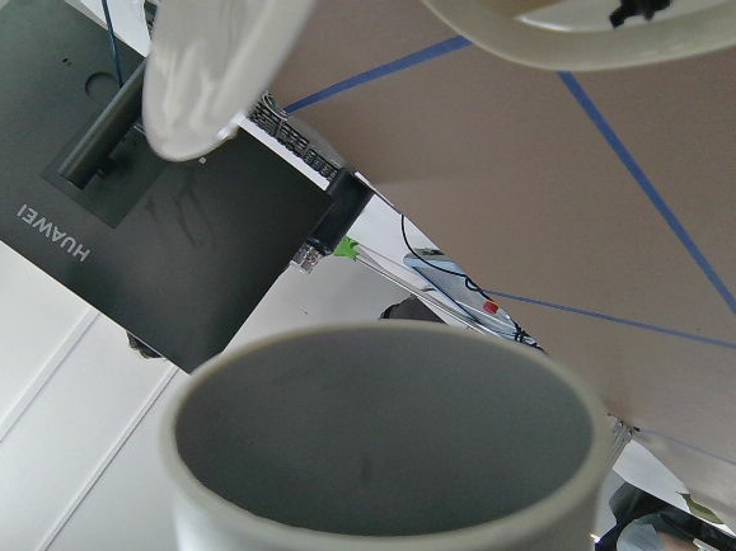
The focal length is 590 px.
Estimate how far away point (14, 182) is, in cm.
77.3
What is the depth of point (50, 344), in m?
2.453
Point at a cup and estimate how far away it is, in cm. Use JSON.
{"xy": [378, 464], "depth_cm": 15.1}
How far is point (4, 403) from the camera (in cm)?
241.5
